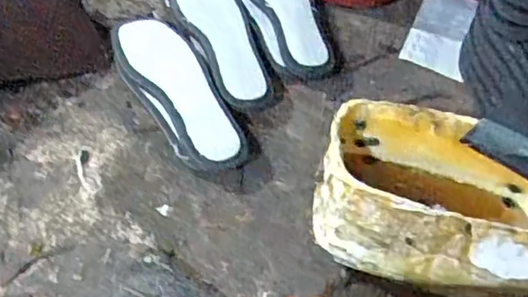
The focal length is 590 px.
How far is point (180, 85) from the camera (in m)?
0.672
